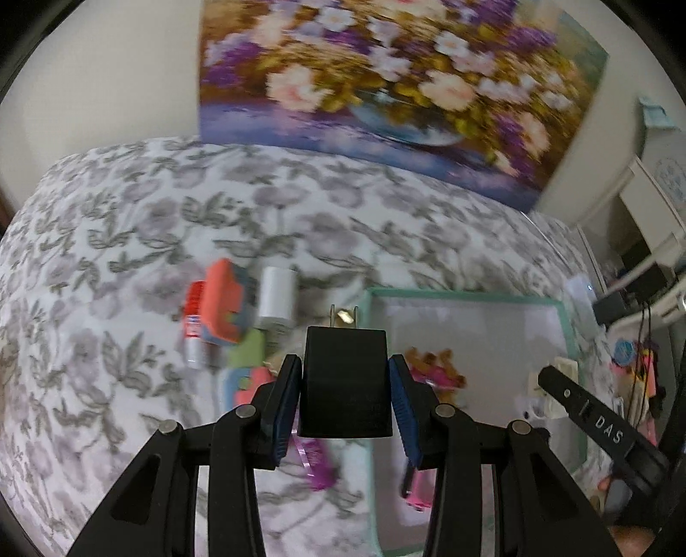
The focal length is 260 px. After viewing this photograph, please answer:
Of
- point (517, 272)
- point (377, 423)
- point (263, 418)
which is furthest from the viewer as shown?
point (517, 272)

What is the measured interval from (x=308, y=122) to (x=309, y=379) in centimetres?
35.0

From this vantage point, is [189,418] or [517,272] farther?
[517,272]

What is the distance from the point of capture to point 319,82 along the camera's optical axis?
264 mm

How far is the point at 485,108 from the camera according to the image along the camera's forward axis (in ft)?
0.866

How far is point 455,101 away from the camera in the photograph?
267 mm

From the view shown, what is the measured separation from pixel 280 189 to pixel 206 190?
9.7cm

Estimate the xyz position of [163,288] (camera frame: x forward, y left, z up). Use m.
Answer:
(0.216, 0.175, 0.006)

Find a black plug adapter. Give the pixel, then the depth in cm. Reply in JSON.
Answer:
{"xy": [345, 386], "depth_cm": 10.7}

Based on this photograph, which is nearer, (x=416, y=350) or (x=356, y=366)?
(x=356, y=366)

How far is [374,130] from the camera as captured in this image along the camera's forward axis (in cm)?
32.0

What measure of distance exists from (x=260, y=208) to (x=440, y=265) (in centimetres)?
22.0

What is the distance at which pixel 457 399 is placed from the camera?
21.9 cm

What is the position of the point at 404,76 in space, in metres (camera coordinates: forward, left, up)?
(0.249, -0.082, 0.285)

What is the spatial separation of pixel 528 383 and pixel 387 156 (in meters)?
0.363

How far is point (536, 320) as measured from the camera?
0.281 m

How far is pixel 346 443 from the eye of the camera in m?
0.191

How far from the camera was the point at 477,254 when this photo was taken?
12.33 inches
